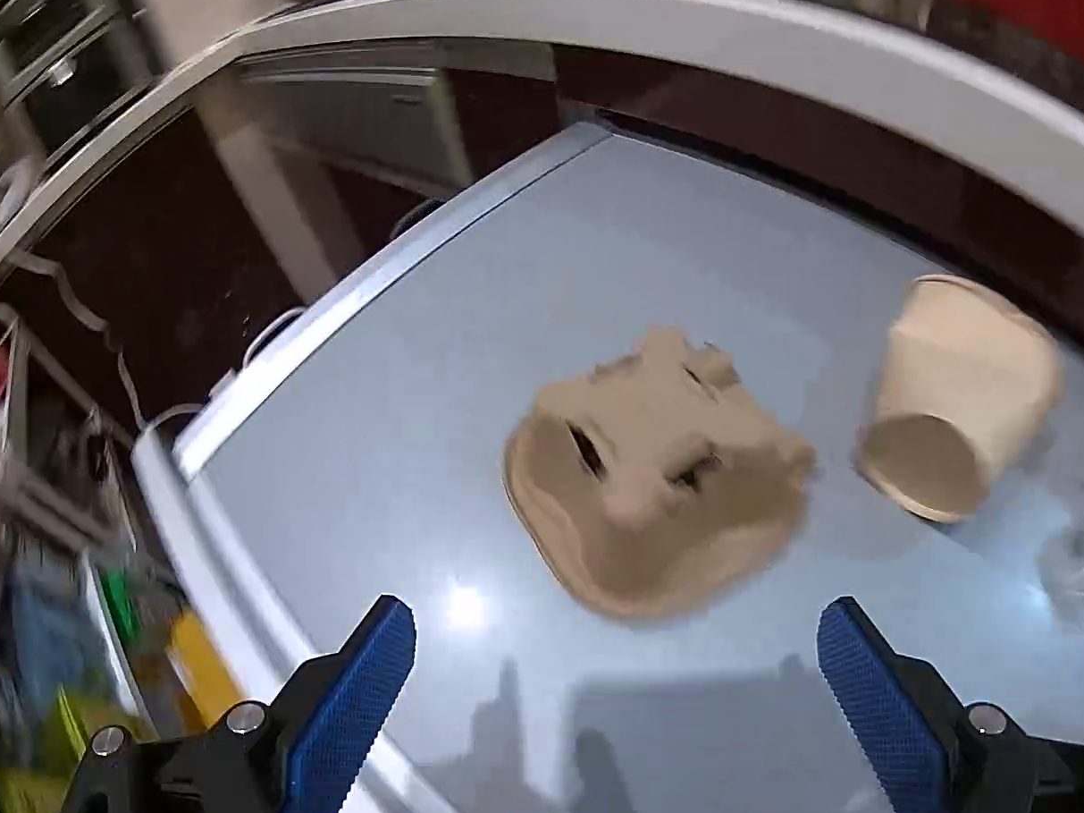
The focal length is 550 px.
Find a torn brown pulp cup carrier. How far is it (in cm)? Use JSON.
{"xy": [659, 485], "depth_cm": 16.2}
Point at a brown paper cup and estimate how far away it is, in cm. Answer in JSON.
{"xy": [959, 395], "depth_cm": 16.2}
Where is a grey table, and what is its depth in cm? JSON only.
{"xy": [709, 731], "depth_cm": 16.3}
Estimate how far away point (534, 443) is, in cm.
19.5
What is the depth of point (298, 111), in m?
0.59
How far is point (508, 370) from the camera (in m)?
0.24
